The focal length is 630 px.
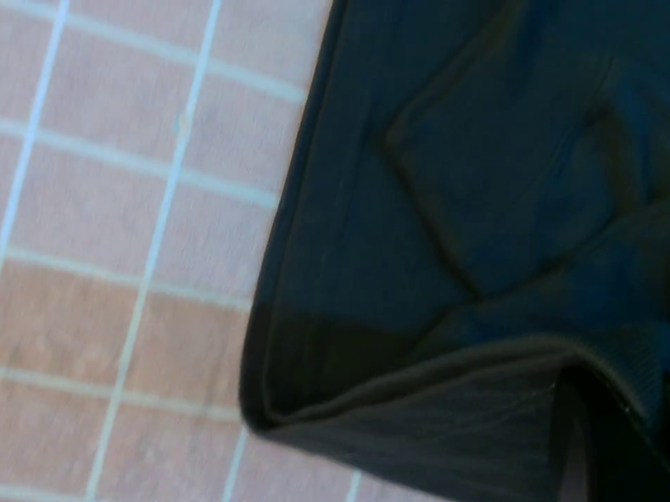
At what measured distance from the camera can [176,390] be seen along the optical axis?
237 mm

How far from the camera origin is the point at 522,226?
0.808ft

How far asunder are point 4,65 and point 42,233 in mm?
58

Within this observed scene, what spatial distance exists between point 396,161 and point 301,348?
0.081 m

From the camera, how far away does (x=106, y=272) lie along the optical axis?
9.09 inches

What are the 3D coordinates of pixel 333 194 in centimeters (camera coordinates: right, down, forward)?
(-0.1, -2.2, 24.2)

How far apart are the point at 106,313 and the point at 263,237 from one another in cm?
6.2

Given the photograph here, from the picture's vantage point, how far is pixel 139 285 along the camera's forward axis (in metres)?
0.233

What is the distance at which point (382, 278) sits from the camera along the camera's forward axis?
24.2 cm

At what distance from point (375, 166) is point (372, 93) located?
0.028 metres

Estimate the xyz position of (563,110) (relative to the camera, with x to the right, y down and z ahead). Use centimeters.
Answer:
(9.3, -5.7, 25.2)

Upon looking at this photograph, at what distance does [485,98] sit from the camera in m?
0.248

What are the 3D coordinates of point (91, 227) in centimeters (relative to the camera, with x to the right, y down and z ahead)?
(-8.5, -0.8, 22.9)

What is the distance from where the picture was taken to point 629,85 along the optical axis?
253 millimetres

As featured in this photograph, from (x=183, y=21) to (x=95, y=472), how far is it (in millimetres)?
165

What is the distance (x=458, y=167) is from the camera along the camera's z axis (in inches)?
9.65

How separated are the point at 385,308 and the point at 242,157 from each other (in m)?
0.078

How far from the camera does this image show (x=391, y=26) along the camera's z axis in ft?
0.811
